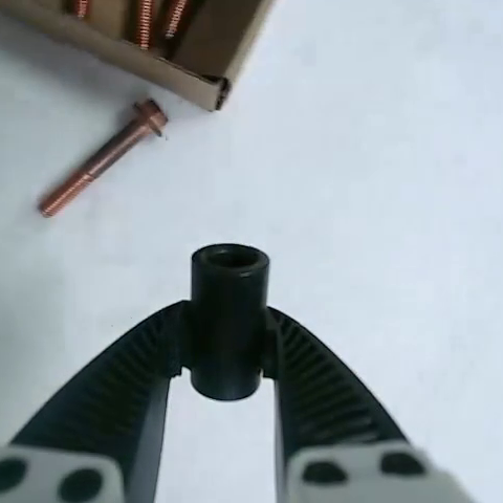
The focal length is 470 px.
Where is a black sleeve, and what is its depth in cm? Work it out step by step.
Position in the image: (230, 304)
Edge pixels: (227, 243), (227, 400)
Apparent size = 400 - 243 = 157 px
Actual size ~ 4.3 cm
Distance = focal length * actual size / apparent size = 470 * 4.3 / 157 = 12.9 cm
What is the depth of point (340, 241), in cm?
24.0
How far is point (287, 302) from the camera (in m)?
0.24
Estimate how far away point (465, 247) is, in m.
0.24
